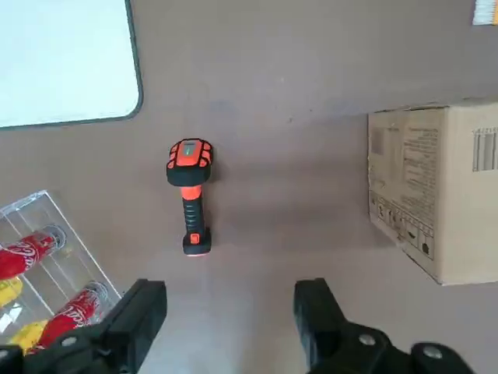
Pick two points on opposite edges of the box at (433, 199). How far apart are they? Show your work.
Actual size ≈ 19.5 cm
Opposite edges: (433, 107), (433, 276)
Size in the image = 276 − 107 = 169 px
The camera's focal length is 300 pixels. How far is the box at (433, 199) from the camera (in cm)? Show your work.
Depth = focal length × actual size / size in the image = 300 × 19.5 / 169 = 34.6 cm
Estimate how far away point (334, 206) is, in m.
0.564
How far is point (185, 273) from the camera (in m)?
0.603
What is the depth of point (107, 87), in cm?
52.2
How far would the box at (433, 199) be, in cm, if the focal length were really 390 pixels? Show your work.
Depth = focal length × actual size / size in the image = 390 × 19.5 / 169 = 45.0 cm
